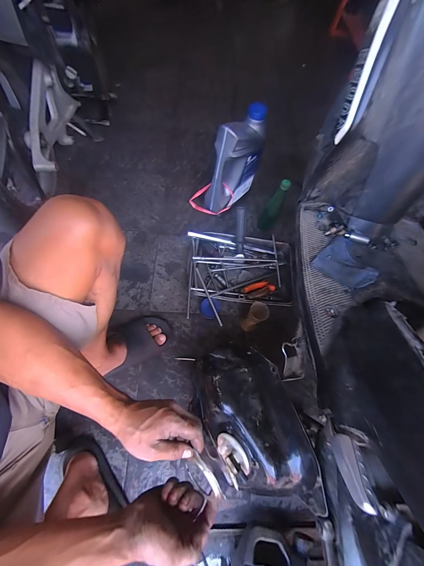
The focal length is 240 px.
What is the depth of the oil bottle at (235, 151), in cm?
82.8
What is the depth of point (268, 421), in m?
0.38
